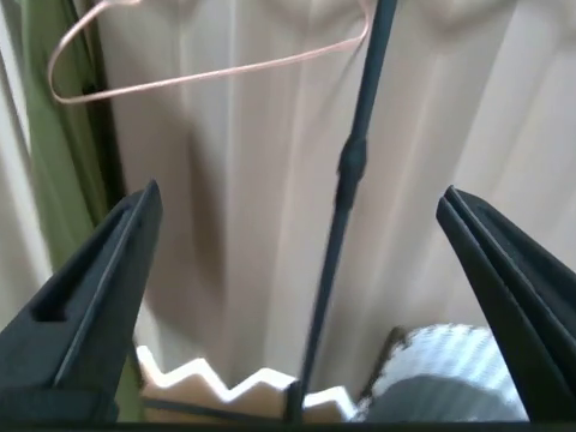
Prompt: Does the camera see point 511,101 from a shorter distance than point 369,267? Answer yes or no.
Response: Yes

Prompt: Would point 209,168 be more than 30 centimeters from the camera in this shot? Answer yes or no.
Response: Yes

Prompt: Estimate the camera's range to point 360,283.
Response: 85.5 centimeters

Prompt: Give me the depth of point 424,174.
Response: 68.9 centimeters

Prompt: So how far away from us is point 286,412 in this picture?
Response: 102.4 centimeters

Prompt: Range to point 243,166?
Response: 70.4 centimeters

